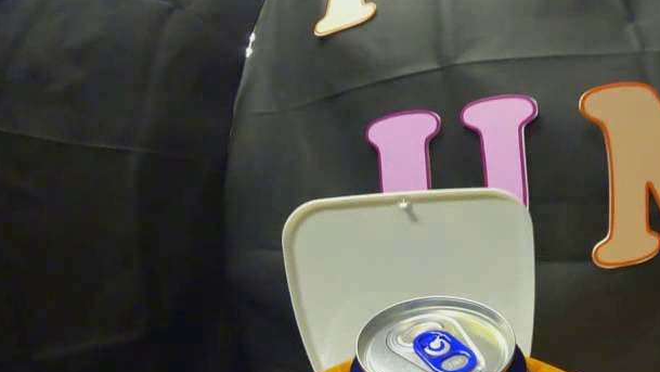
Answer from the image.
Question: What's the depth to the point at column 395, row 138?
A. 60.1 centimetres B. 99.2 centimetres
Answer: A. 60.1 centimetres

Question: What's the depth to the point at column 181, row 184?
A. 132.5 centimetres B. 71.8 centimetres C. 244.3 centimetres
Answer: B. 71.8 centimetres

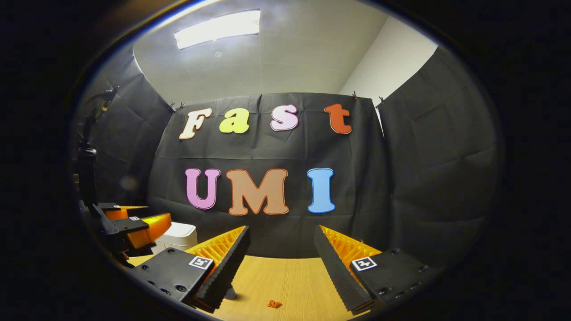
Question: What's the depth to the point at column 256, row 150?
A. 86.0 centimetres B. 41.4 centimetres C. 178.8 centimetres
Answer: A. 86.0 centimetres

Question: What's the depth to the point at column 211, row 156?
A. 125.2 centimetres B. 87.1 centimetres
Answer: B. 87.1 centimetres

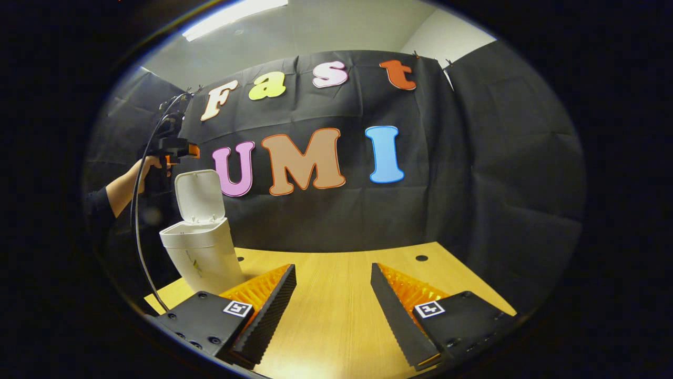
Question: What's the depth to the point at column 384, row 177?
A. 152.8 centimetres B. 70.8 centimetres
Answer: B. 70.8 centimetres

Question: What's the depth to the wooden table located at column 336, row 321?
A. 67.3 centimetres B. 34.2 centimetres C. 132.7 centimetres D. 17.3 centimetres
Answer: B. 34.2 centimetres

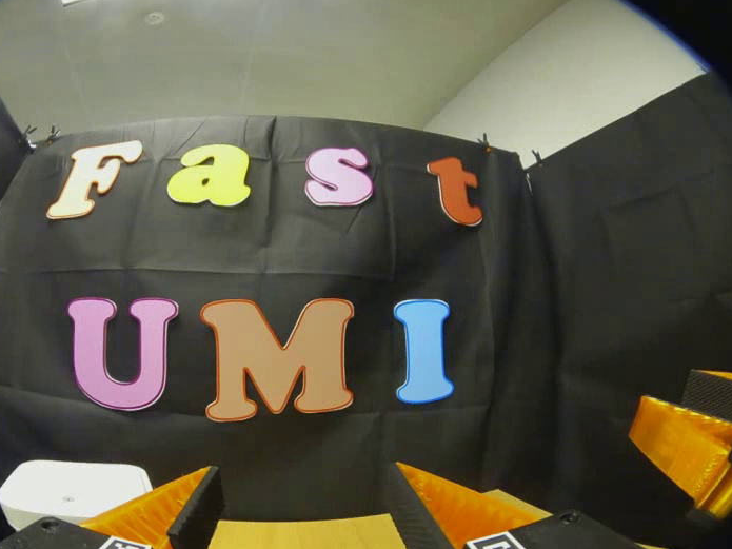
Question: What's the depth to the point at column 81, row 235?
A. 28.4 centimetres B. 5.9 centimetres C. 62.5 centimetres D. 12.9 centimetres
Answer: C. 62.5 centimetres

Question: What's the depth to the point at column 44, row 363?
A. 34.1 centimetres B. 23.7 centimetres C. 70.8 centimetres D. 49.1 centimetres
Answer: D. 49.1 centimetres

